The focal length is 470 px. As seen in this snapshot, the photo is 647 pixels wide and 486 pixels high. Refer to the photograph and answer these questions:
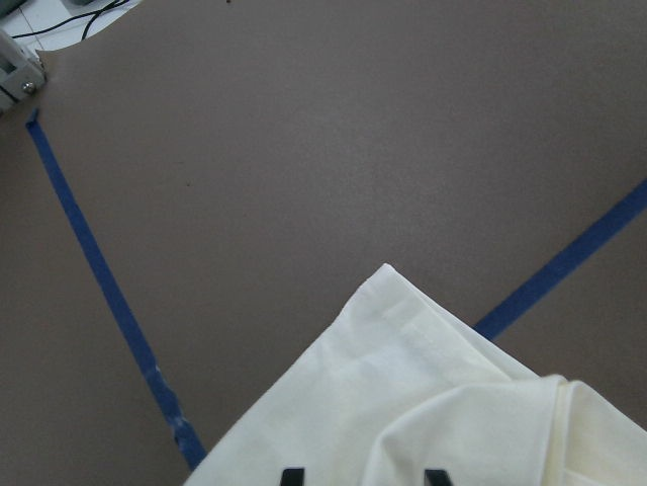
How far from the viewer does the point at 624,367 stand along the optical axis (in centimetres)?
19.2

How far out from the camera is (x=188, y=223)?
28.7 centimetres

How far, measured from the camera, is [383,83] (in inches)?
11.72

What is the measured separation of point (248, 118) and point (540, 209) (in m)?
0.191

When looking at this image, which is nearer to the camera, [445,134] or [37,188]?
[445,134]

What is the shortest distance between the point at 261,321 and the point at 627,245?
17.9 centimetres

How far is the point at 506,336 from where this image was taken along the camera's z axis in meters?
0.209

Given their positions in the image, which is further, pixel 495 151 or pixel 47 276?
pixel 47 276

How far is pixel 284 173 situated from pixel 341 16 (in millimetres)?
137

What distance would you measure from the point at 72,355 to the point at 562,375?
0.831 ft

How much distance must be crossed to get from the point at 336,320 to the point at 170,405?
0.310 ft

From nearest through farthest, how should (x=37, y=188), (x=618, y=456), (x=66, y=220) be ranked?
(x=618, y=456)
(x=66, y=220)
(x=37, y=188)

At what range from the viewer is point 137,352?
0.837 ft

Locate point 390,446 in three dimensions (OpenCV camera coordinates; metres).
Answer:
(0.027, 0.084, 0.193)

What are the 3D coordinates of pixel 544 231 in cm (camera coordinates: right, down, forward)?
(10.6, -0.5, 22.6)

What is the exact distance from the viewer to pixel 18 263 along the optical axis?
31.0cm

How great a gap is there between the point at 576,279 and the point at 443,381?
77 mm

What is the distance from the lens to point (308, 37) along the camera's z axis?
1.106 ft

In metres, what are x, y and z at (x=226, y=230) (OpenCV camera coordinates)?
(-0.058, -0.007, 0.277)

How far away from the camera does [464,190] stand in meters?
0.248

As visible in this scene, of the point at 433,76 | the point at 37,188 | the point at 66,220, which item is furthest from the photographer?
the point at 37,188

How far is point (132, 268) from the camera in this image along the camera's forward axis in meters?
0.283

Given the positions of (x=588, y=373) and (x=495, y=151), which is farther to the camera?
(x=495, y=151)
